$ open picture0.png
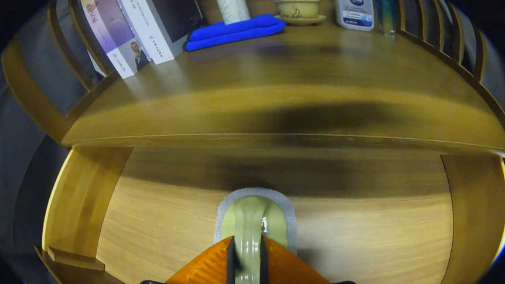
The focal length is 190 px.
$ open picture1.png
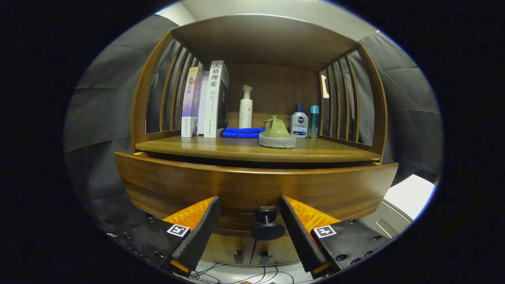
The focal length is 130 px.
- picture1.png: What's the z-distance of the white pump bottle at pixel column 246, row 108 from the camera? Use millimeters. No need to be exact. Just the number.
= 412
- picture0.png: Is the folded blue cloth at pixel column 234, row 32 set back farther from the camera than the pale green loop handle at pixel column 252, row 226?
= Yes
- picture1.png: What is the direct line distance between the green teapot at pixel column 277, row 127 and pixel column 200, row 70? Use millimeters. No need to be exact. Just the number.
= 302
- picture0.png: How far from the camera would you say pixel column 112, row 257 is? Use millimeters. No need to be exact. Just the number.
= 158
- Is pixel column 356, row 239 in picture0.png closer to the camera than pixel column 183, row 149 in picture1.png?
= Yes
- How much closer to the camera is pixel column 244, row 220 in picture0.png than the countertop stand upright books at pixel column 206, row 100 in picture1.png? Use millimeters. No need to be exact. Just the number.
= 206
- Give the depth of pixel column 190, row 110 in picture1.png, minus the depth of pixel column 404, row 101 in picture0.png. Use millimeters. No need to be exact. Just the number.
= 210
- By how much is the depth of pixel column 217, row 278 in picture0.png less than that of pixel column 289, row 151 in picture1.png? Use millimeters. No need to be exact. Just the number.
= 132
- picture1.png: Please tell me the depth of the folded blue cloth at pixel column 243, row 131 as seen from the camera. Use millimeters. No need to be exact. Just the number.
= 365
